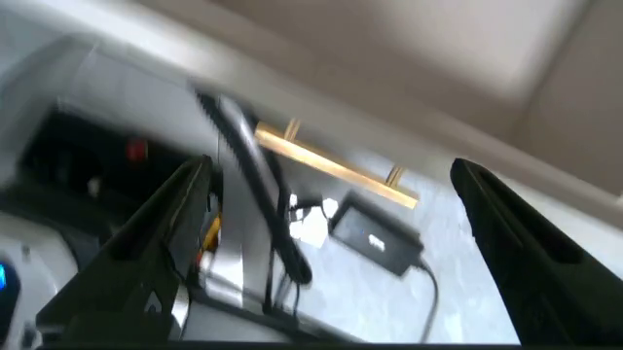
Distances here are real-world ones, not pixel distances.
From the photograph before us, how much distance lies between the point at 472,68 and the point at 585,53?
0.296 feet

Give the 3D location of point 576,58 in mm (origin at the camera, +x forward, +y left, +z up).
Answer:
(281, -241, 104)

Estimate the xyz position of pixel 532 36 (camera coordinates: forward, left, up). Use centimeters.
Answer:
(32.0, -22.9, 14.1)

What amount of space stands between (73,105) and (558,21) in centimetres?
61.0

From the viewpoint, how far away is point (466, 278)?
699 millimetres

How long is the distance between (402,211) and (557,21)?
43.8cm

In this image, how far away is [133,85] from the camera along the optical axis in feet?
1.46

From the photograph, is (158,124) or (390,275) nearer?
(158,124)

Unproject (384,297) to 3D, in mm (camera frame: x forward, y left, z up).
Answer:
(723, -174, -280)

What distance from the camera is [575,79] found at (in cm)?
27.4

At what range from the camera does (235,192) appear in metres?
0.46

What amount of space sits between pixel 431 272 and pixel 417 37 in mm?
547

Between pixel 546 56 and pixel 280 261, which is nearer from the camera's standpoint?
pixel 546 56

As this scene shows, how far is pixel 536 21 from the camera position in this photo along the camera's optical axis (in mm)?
318

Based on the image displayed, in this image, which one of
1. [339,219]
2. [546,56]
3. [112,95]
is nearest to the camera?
[546,56]

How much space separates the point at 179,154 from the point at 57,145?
0.610ft

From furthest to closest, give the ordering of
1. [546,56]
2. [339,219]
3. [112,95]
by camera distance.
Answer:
[339,219], [112,95], [546,56]

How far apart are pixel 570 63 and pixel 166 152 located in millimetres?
492

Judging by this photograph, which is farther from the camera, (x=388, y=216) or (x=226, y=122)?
(x=388, y=216)

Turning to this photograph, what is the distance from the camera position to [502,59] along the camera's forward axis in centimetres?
32.8

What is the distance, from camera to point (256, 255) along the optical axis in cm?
48.9

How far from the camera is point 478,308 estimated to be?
71.6cm

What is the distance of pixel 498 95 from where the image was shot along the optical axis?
1.099 feet
